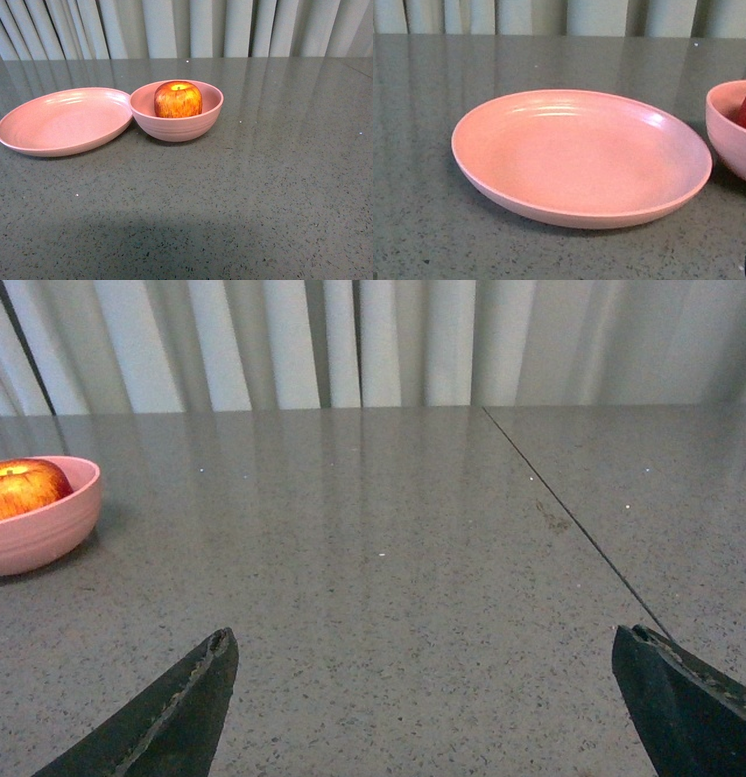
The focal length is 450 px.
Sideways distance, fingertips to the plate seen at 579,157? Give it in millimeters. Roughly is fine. right 49 millimetres
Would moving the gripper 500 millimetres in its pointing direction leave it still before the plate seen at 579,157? no
